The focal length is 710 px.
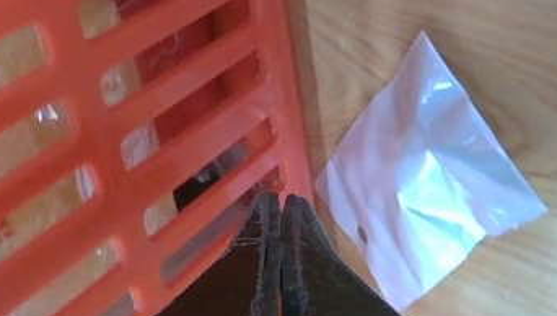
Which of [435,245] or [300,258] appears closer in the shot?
[300,258]

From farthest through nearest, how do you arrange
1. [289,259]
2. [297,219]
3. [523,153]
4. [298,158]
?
1. [298,158]
2. [523,153]
3. [297,219]
4. [289,259]

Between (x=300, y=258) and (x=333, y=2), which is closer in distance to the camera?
(x=300, y=258)

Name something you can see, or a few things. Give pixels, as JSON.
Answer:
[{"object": "small clear plastic bag", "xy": [425, 170]}]

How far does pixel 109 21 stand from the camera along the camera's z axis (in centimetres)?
13.4

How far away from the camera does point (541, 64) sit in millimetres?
132

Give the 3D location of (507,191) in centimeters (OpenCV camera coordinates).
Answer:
(4.7, 0.7, 14.3)

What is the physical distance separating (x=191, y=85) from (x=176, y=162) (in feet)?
0.06

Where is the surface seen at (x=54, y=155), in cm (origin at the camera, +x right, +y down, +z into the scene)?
(-4.0, -0.1, 12.8)

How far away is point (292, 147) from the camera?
0.606ft

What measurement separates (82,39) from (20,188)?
2.8 centimetres

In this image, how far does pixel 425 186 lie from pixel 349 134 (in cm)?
3.3

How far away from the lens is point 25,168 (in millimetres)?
125

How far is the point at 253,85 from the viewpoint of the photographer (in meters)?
0.17

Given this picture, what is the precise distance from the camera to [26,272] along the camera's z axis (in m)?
0.13

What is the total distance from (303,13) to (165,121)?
47 millimetres

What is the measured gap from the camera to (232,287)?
9.4cm

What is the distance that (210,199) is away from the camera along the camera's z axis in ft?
0.54
